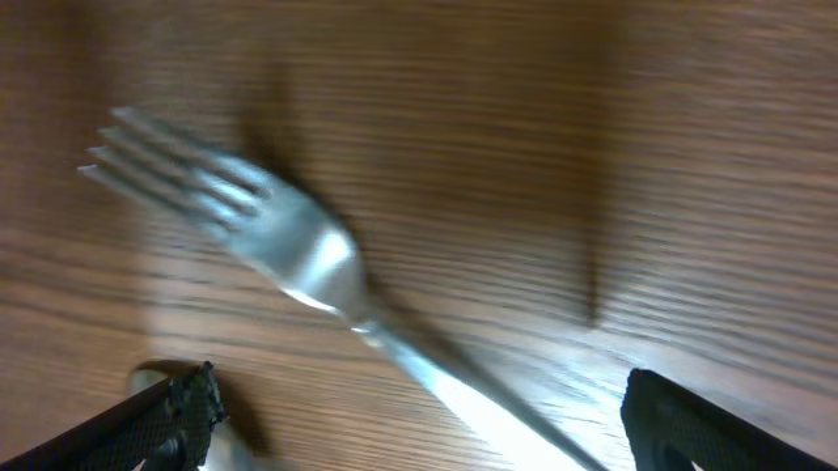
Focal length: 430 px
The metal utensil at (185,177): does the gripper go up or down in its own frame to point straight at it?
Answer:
up
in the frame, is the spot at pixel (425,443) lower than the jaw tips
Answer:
yes
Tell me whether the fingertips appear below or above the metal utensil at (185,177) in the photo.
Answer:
below
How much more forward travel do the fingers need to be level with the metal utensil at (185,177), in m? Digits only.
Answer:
0.040
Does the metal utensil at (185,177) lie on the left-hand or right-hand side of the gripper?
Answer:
left
